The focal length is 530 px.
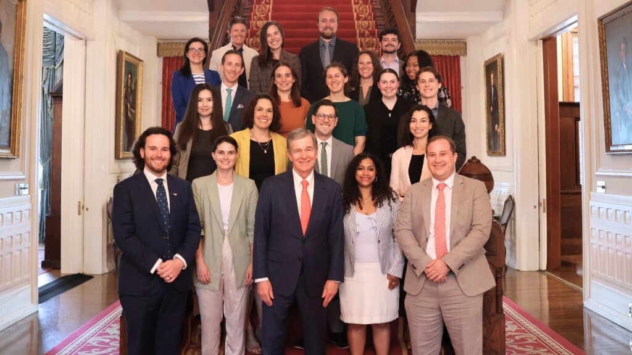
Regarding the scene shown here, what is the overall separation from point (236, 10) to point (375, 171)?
181 inches

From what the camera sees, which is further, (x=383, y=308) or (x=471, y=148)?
(x=471, y=148)

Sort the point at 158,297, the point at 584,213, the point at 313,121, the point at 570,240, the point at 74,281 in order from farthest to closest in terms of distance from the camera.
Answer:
the point at 570,240
the point at 74,281
the point at 584,213
the point at 313,121
the point at 158,297

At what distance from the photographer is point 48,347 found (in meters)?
4.59

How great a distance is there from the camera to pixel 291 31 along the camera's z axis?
24.9 ft

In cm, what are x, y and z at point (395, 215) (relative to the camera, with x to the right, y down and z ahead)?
(57, 27, 378)

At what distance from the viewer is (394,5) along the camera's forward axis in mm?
7102

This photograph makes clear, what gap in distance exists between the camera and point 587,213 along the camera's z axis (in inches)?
238

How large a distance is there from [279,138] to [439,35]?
6378 mm

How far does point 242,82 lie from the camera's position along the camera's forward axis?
224 inches

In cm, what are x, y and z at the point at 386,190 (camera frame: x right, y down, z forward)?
(51, 10, 380)

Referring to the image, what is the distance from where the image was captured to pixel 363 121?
4633mm

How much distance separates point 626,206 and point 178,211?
4.45m

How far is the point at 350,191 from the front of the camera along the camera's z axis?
380cm

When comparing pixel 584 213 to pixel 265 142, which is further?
pixel 584 213

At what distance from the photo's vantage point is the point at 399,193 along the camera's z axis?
406 centimetres

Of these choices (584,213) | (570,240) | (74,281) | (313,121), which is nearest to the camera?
(313,121)

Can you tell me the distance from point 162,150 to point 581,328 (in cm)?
435

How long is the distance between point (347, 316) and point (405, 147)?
140cm

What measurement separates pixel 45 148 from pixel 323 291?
8.92 meters

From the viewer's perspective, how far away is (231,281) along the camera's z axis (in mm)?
3756

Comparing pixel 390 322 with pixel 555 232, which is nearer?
pixel 390 322

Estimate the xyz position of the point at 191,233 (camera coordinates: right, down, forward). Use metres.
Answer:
(-0.84, 0.38, 3.52)
